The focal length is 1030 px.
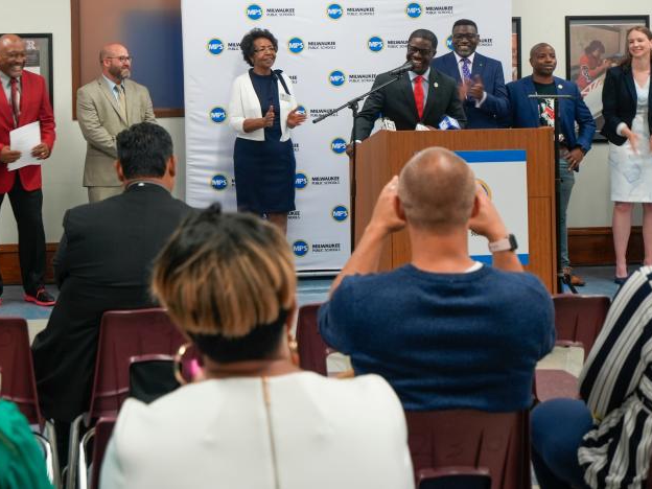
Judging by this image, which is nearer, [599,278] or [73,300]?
[73,300]

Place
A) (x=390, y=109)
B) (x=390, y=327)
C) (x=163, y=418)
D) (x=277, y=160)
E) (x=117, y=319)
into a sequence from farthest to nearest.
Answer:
(x=277, y=160) > (x=390, y=109) > (x=117, y=319) > (x=390, y=327) > (x=163, y=418)

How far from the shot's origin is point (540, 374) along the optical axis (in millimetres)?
5114

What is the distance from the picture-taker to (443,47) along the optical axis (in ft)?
26.9

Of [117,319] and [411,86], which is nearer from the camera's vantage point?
[117,319]

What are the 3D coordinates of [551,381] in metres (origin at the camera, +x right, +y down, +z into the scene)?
(1.07, 0.65, 4.95)

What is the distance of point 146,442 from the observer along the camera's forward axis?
140cm

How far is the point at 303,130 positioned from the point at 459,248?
19.7ft

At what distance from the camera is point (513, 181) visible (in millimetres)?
4923

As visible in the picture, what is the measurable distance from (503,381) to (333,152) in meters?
6.18

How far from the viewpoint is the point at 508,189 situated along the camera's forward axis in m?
4.92

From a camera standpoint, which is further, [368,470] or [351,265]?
[351,265]

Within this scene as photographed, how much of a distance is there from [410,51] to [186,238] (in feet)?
17.4

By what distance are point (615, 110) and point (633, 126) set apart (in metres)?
0.18

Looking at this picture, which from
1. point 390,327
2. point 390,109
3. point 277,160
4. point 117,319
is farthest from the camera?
point 277,160

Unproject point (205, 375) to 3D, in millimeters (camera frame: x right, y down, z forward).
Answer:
(-179, 194, 1527)

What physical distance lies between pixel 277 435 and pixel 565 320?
70.9 inches

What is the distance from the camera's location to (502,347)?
2073mm

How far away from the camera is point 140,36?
27.0 feet

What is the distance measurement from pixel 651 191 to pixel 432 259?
604cm

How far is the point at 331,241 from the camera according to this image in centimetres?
822

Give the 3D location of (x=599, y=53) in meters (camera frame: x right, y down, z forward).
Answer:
(2.32, -1.62, 8.83)

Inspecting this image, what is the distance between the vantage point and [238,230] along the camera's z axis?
150 centimetres
